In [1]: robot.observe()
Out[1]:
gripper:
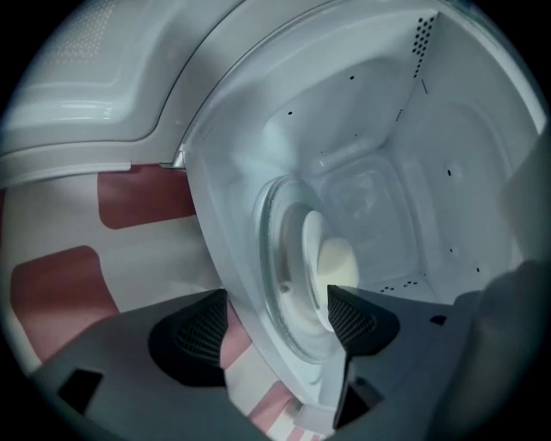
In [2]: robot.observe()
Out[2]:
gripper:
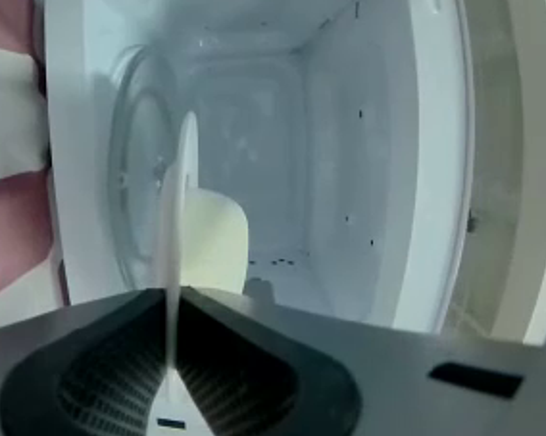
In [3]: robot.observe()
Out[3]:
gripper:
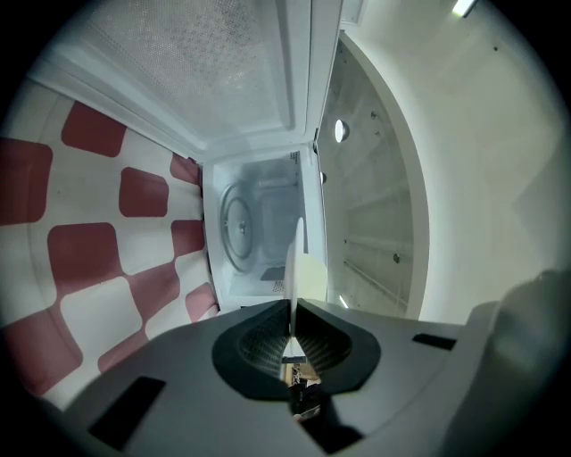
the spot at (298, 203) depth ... 491 mm
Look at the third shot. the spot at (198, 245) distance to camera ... 253 mm
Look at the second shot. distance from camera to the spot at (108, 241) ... 158 mm
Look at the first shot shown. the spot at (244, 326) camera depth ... 85 mm
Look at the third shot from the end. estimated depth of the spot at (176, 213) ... 93 mm
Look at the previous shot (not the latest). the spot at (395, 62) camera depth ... 159 mm
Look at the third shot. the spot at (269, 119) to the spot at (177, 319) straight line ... 347 mm
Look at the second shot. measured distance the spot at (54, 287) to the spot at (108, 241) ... 64 mm
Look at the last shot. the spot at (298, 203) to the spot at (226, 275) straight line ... 344 mm
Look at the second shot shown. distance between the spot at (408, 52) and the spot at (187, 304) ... 162 mm
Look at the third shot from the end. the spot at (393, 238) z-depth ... 219 mm
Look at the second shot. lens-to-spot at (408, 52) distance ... 145 mm
